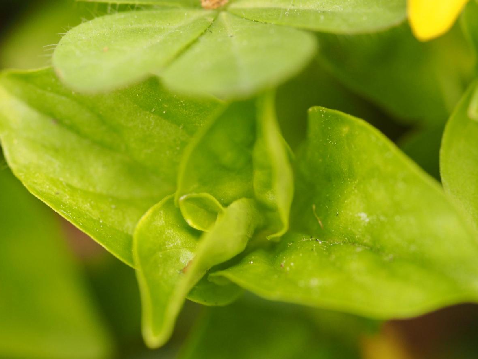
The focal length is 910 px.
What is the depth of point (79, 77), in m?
0.037
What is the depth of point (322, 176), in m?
0.042
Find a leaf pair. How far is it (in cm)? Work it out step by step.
Pixel: (215, 208)
Endpoints: (143, 333), (272, 98)
Apparent size = √((272 - 143)² + (333 - 98)²) = 268 px
True size ≈ 1.1 cm
Distance from the camera = focal length · true size / apparent size = 910 · 1.1 / 268 = 3.7 cm
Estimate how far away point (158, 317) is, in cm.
3.6
